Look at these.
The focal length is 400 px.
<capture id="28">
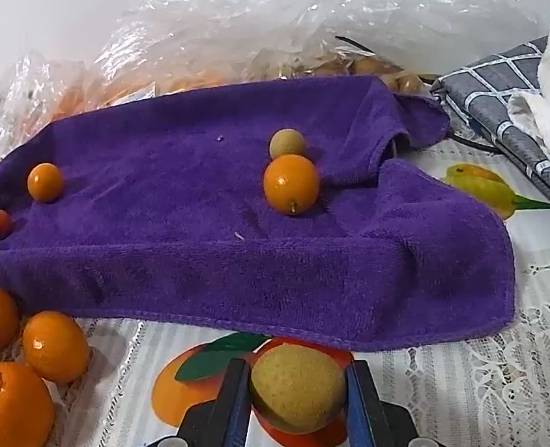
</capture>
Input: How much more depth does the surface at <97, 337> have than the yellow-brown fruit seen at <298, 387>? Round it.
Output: Looks like 3 inches.
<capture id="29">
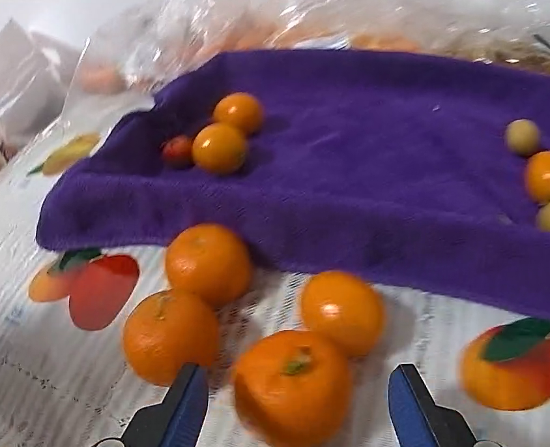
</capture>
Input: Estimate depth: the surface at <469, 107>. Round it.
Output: It's about 11 inches away.
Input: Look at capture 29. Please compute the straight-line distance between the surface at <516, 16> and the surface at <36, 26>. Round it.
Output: Looks like 29 inches.
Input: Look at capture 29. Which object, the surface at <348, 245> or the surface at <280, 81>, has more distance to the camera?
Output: It's the surface at <280, 81>.
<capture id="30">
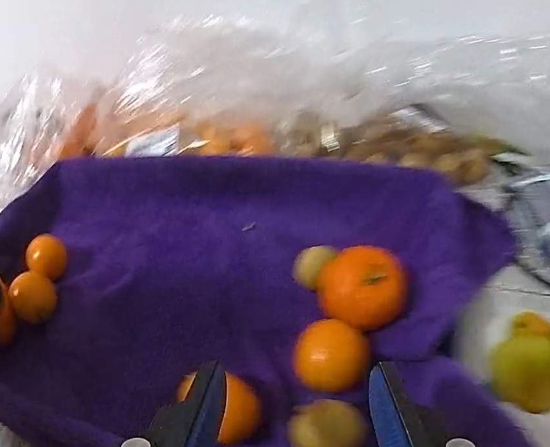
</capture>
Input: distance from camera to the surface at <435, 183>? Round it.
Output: It's 9 inches away.
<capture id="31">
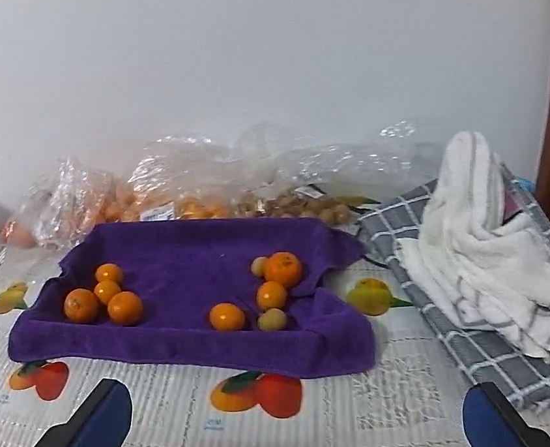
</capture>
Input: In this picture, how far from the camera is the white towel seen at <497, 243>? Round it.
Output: I'd estimate 13 inches.
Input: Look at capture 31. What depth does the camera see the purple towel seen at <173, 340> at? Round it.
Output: The camera is 14 inches from the purple towel seen at <173, 340>.
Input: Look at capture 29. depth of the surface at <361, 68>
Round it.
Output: Roughly 12 inches from the viewpoint.
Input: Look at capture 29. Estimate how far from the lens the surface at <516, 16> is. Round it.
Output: Around 11 inches.
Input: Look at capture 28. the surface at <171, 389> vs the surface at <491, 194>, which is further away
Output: The surface at <491, 194> is deeper.
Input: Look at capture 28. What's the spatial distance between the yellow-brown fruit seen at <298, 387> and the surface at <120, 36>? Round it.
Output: The distance is about 17 inches.
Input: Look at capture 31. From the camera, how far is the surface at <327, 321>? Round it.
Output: 14 inches from the camera.
